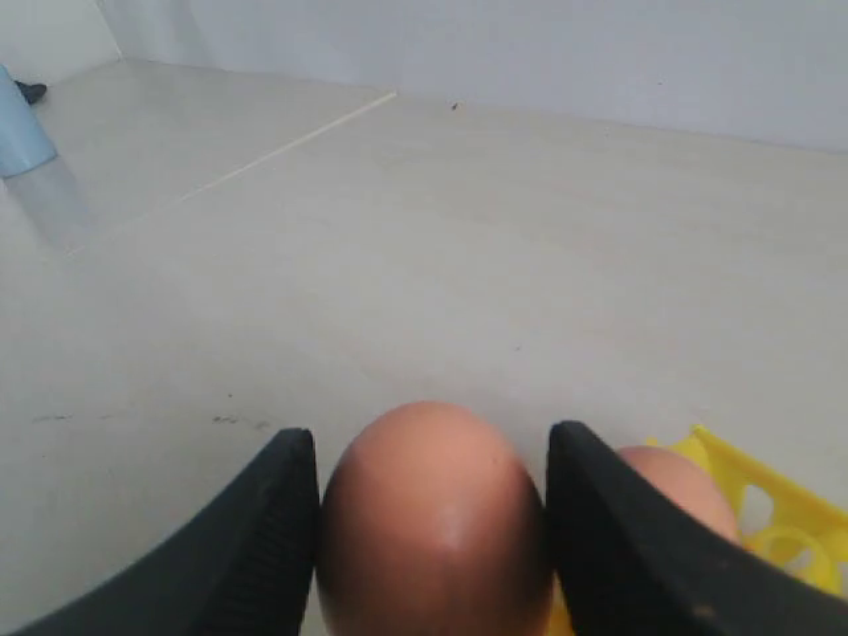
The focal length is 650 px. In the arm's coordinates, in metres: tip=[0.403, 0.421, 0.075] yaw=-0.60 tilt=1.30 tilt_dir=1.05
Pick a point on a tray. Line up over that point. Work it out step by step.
Tray: pixel (783, 520)
Going straight down, the gripper lands at: (430, 474)
Error right in the image ~ 0.076 m
Error up in the image ~ 0.028 m (as if seen from straight overhead; perspective puts the point's pixel below the landing spot)
Image right, in the arm's axes = (cos(yaw), sin(yaw)) = (cos(-0.60), sin(-0.60)) = (0.825, -0.565)
Image up, in the arm's axes = (-sin(yaw), cos(yaw)) = (0.565, 0.825)
Move = error right * image right + error up * image up = 0.076 * (0.825, -0.565) + 0.028 * (0.565, 0.825) = (0.079, -0.020) m
Goal = tip + move = (0.403, 0.421) + (0.079, -0.020) = (0.482, 0.401) m
Length of the move = sqrt(0.079**2 + (-0.020)**2) = 0.081 m
Lined up already (within 0.02 m)? 0.081 >= 0.02, so no
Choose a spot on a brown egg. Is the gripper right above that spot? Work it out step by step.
Brown egg: pixel (436, 514)
Going straight down, the gripper lands at: (430, 474)
Error right in the image ~ 0.003 m
Error up in the image ~ -0.015 m
Image right, in the arm's axes = (cos(yaw), sin(yaw)) = (cos(-0.60), sin(-0.60)) = (0.825, -0.565)
Image up, in the arm's axes = (-sin(yaw), cos(yaw)) = (0.565, 0.825)
Move = error right * image right + error up * image up = 0.003 * (0.825, -0.565) + (-0.015) * (0.565, 0.825) = (-0.006, -0.014) m
Goal = tip + move = (0.403, 0.421) + (-0.006, -0.014) = (0.397, 0.407) m
Length of the move = sqrt((-0.006)**2 + (-0.014)**2) = 0.015 m
Lined up (within 0.02 m)? 0.015 < 0.02, so yes
